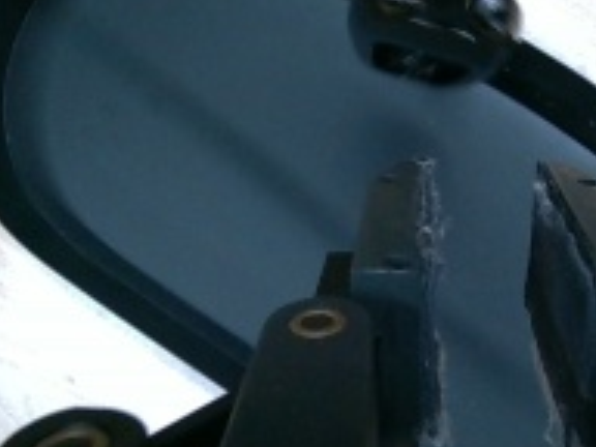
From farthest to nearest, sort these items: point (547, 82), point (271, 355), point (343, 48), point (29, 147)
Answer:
point (29, 147) > point (343, 48) > point (547, 82) > point (271, 355)

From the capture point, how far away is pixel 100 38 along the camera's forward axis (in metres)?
0.281

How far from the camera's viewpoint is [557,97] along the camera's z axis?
0.240 meters

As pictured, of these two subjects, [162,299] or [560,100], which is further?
[162,299]

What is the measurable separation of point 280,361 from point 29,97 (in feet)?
0.810

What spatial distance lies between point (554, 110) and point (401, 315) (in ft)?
0.638

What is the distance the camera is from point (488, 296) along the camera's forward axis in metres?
0.246

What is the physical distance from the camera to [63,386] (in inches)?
10.90

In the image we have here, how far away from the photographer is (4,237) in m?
0.286

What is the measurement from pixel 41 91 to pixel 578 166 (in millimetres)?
211

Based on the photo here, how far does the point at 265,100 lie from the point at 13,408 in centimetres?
14.9

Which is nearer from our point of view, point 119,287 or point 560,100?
point 560,100

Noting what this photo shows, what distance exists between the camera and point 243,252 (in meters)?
0.265

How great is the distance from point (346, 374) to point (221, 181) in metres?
0.208

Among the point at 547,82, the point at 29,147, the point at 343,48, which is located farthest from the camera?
the point at 29,147

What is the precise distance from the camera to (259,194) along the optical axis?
26.5 cm

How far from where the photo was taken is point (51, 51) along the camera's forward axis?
0.284 metres

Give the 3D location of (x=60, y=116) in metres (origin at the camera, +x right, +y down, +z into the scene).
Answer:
(-0.090, -0.042, 0.282)

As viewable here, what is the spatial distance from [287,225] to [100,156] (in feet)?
0.254

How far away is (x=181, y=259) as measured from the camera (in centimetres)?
27.0

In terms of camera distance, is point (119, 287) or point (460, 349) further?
point (119, 287)

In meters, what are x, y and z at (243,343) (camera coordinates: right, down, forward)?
(-0.019, 0.045, 0.264)

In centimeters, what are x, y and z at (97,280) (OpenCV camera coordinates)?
(-7.2, 2.1, 26.9)
